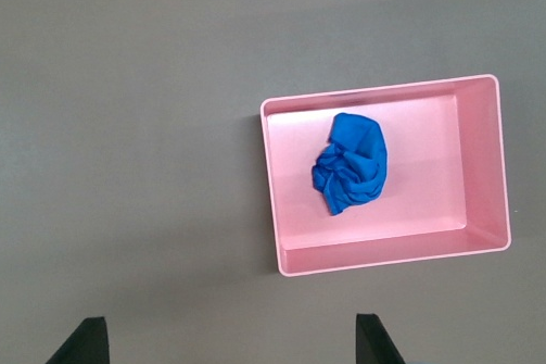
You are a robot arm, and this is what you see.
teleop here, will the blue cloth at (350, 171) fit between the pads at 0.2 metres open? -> Yes.
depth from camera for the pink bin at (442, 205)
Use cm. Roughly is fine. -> Around 66 centimetres.
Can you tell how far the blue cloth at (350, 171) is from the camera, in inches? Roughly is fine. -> Looks like 24 inches.
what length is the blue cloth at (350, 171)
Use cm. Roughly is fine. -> It measures roughly 15 centimetres.
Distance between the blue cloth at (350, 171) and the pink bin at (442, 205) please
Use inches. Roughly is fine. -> Somewhere around 7 inches.
